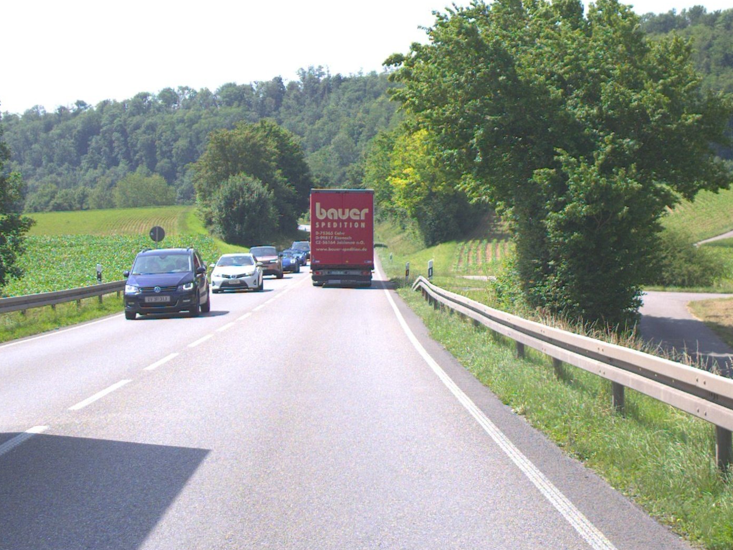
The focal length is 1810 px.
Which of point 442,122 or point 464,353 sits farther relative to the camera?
point 442,122

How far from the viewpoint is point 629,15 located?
4634 centimetres

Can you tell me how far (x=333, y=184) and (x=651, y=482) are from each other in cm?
6019

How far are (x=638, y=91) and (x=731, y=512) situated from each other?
3520cm

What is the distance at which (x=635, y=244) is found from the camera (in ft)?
147

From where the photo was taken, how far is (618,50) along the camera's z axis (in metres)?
46.9

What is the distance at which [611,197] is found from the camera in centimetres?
4340

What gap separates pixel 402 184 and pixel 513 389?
170 ft

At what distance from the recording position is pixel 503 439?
14.9 m

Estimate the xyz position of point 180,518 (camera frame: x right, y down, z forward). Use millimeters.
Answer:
(-1069, 1385, 10368)

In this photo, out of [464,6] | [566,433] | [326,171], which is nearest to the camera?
[566,433]

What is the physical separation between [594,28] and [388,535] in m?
38.1

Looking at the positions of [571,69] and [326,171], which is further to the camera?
[326,171]

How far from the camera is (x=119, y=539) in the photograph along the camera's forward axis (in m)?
9.53

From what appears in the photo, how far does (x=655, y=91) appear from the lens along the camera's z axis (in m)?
45.2

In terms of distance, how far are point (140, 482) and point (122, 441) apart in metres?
2.54

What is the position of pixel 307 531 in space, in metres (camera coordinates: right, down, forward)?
(-0.32, 1.40, 9.94)

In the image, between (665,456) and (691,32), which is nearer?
(665,456)

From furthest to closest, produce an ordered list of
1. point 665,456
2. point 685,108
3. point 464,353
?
point 685,108 > point 464,353 > point 665,456

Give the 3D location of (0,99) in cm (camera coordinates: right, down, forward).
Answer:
(-328, -157, 1614)

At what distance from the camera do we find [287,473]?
1246cm

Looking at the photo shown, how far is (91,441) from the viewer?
567 inches

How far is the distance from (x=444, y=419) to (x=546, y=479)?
14.2 ft
